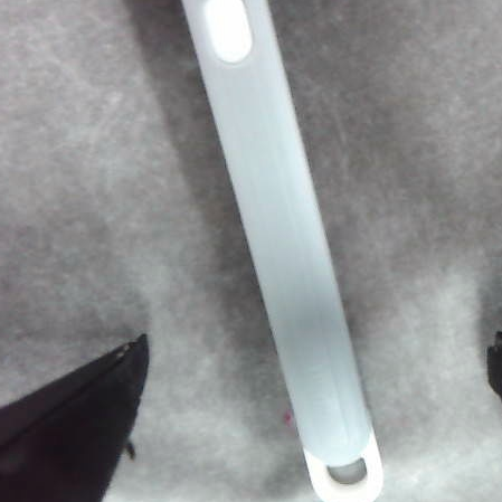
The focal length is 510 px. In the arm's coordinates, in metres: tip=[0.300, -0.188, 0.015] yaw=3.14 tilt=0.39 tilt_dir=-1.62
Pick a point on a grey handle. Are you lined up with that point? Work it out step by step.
Grey handle: at (281, 236)
Going straight down, the gripper lands at: (321, 351)
Gap right in the picture ≈ -0.010 m
Gap up in the picture ≈ 0.030 m
Picture right, in the arm's axes = (cos(yaw), sin(yaw)) = (cos(3.14), sin(3.14)) = (-1.000, 0.002)
Picture up, in the arm's axes = (-sin(yaw), cos(yaw)) = (-0.002, -1.000)
Move = gap right × picture right + gap up × picture up = -0.010 × (-1.000, 0.002) + 0.030 × (-0.002, -1.000) = (0.010, -0.030) m
New position = tip + move = (0.300, -0.188) + (0.010, -0.030) = (0.310, -0.218) m
Distance to move = √(0.010² + (-0.030)²) = 0.032 m
Lined up (within 0.02 m)? 0.032 ≥ 0.02, so no
